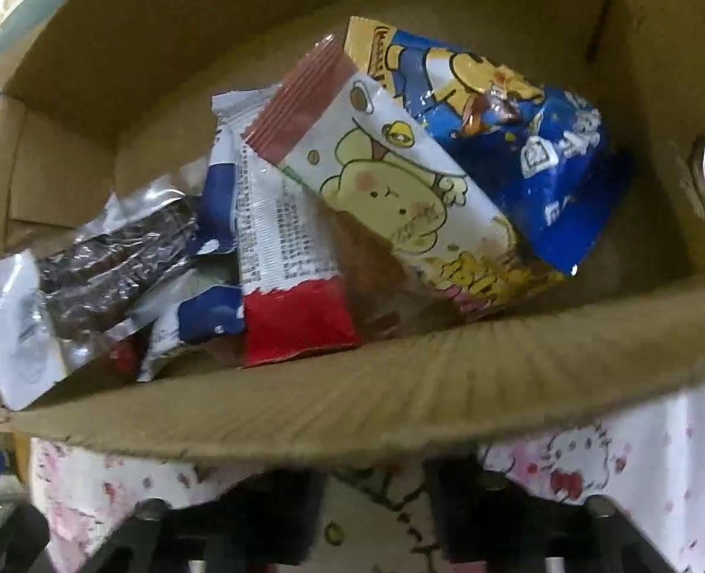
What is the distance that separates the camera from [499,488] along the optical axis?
0.072 meters

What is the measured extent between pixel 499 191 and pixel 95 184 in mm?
234

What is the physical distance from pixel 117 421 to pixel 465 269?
0.098 m

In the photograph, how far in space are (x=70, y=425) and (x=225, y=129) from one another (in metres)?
0.124

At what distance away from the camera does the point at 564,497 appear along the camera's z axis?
0.093m

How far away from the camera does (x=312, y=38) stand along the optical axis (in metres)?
0.157

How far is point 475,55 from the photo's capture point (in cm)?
10.3

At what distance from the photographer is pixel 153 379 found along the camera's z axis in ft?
0.511

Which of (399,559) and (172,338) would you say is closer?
(399,559)

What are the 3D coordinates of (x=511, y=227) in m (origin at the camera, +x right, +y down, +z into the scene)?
(0.040, -0.016, 0.087)

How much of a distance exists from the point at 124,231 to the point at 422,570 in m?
0.185

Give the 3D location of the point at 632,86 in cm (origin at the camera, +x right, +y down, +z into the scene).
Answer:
(9.2, -7.1, 8.5)

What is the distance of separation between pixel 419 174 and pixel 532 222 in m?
0.029

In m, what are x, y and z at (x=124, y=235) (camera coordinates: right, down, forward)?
(-0.102, -0.024, 0.142)

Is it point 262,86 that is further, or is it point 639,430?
point 262,86

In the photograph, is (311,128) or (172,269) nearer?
(311,128)

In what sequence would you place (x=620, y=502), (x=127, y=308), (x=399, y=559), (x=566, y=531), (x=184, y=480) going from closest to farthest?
(x=566, y=531), (x=620, y=502), (x=399, y=559), (x=127, y=308), (x=184, y=480)

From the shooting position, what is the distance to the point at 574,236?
78mm

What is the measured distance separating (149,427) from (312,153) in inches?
2.82

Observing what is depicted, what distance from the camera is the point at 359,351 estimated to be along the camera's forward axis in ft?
0.352

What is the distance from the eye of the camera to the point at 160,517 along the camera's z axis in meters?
0.062

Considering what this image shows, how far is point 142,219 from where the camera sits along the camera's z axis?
0.147m

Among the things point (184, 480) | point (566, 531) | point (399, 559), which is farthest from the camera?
point (184, 480)
